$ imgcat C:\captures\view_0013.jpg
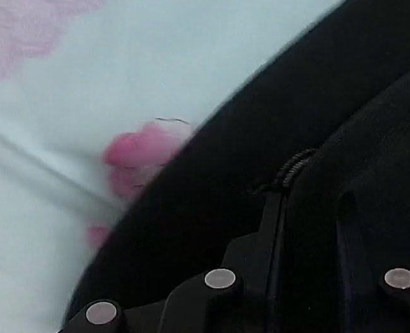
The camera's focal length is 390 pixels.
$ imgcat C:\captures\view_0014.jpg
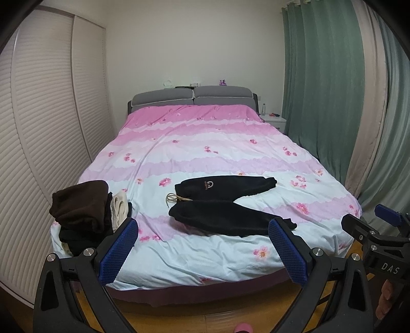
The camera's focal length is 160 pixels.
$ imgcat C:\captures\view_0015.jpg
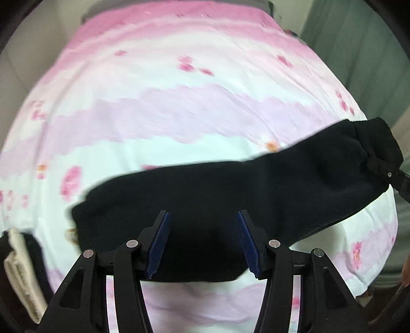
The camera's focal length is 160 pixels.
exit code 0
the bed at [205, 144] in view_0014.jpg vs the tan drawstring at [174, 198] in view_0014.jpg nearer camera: tan drawstring
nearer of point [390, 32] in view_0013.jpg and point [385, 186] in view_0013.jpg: point [385, 186] in view_0013.jpg
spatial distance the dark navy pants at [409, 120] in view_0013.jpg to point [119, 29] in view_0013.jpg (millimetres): 131
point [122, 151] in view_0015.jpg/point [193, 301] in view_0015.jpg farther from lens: point [122, 151] in view_0015.jpg
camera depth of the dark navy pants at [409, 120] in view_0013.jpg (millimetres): 108
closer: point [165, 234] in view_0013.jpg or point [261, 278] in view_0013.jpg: point [261, 278] in view_0013.jpg
